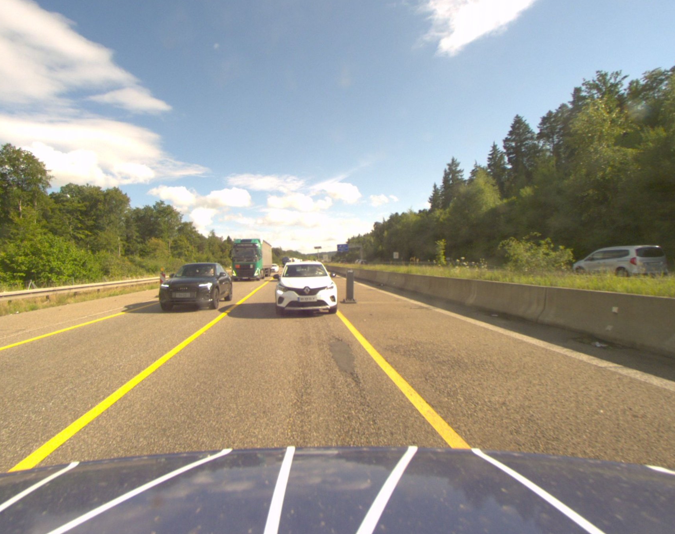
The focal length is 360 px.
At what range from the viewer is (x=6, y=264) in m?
22.8

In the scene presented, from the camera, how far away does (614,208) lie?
1358 inches

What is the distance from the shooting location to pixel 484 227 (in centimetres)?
5678

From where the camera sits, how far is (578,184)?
3688 cm

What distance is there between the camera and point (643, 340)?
645 cm

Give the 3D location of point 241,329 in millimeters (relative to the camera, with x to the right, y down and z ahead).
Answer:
(-2512, 1588, 8890)

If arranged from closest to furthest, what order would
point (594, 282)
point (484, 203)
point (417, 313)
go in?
point (594, 282)
point (417, 313)
point (484, 203)

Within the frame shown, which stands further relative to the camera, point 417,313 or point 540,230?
point 540,230

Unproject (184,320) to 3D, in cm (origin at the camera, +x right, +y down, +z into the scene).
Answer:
(-464, 159, 1024)

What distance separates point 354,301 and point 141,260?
39136 millimetres

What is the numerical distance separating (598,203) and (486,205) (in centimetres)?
2159

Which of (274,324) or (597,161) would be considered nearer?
(274,324)

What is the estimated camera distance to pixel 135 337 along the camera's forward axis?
794 centimetres

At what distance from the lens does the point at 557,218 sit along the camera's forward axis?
139 ft

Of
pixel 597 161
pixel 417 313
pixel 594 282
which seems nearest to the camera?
pixel 594 282

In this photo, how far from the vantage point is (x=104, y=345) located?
710 cm

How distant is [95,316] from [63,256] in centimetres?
1907

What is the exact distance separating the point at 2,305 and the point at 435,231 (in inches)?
2656

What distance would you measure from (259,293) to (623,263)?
19117 mm

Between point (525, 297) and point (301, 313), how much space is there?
240 inches

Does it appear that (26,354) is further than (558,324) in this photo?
No

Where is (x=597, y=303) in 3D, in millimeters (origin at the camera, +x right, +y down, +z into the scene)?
(4735, 684, 7452)

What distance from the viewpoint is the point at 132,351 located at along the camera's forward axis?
21.8 feet
